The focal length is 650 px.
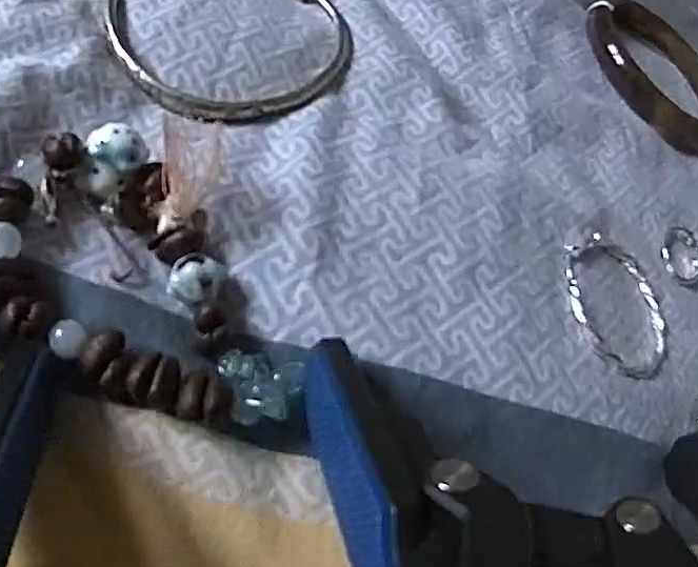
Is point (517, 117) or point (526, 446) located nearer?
point (526, 446)

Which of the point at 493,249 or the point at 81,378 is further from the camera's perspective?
the point at 493,249

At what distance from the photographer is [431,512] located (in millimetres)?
82

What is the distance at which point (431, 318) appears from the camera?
14.1 cm

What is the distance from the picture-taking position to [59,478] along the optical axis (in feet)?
0.329

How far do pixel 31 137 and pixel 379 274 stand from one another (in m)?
0.083

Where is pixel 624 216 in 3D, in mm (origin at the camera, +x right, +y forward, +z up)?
(85, 183, 17)

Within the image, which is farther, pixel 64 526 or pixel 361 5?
pixel 361 5

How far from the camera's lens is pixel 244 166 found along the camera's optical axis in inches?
5.67

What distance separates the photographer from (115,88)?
142 mm

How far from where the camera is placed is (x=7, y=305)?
0.109 meters

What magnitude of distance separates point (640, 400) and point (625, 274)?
37 mm

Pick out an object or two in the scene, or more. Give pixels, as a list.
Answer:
- bead bracelet [106, 265]

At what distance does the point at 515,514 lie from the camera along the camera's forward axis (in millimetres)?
80

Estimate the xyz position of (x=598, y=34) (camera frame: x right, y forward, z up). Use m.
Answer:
(0.101, 0.225, 0.090)

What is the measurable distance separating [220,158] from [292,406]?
0.194 feet

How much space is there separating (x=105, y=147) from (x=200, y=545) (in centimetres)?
8.5

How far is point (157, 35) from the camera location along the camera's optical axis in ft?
0.507
